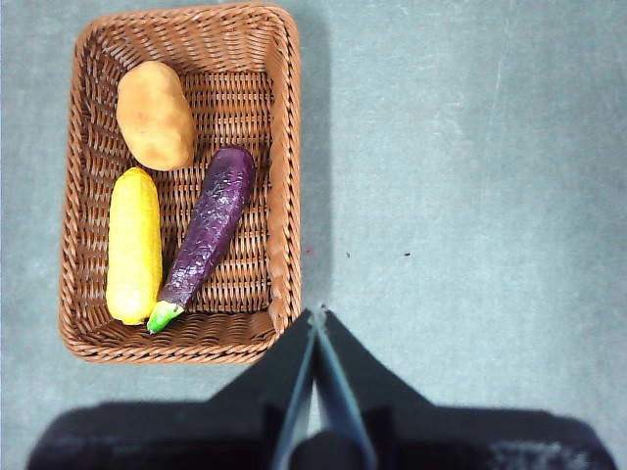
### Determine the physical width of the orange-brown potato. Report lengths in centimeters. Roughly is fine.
6 cm or so.

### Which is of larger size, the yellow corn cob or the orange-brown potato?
The yellow corn cob, at its longest.

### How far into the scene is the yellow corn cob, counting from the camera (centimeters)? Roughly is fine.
Roughly 36 cm.

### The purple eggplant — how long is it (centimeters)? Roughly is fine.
That's around 15 cm.

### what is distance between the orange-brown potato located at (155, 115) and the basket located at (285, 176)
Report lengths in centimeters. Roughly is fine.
Roughly 12 cm.

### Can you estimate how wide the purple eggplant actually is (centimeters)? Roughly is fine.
Probably around 3 cm.

